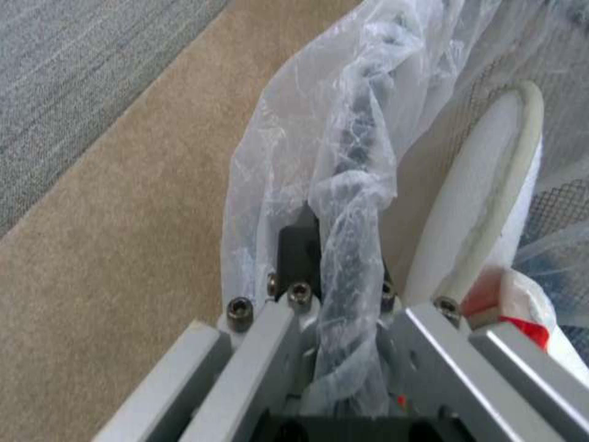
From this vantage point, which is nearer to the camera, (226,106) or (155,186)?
(155,186)

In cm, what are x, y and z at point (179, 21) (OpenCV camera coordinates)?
(-23.6, -31.0, 61.2)

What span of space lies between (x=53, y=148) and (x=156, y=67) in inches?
7.80

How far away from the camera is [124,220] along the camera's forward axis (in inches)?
16.31

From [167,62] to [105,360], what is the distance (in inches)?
15.98

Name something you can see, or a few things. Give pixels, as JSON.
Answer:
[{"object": "red-white cup", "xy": [508, 300]}]

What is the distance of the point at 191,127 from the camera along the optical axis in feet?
1.643

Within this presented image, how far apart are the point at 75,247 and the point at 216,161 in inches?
8.37

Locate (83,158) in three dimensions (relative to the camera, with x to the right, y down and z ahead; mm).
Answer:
(-316, -71, 444)

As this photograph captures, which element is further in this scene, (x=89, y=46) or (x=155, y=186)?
(x=89, y=46)

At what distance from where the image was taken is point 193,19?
0.621 m

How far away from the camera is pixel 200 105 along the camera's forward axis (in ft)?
1.722

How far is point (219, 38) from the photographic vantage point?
60.8 cm

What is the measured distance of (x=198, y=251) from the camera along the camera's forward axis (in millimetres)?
414

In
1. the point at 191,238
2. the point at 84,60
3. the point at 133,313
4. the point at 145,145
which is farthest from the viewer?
the point at 84,60

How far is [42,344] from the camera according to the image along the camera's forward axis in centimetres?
33.6

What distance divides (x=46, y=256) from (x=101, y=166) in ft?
0.394

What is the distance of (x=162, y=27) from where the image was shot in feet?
1.952
